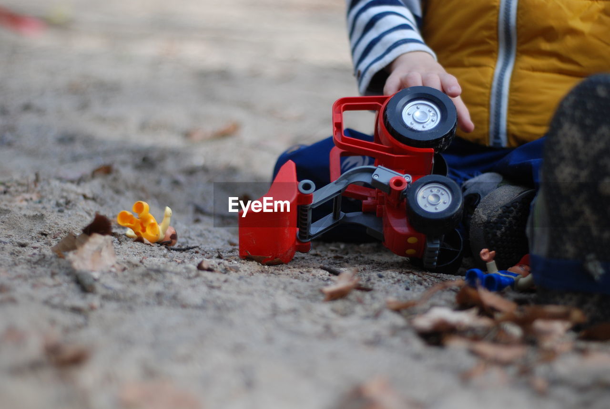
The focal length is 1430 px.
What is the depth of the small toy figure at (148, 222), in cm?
105.7
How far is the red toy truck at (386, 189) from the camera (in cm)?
101.0
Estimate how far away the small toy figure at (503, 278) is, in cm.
95.4
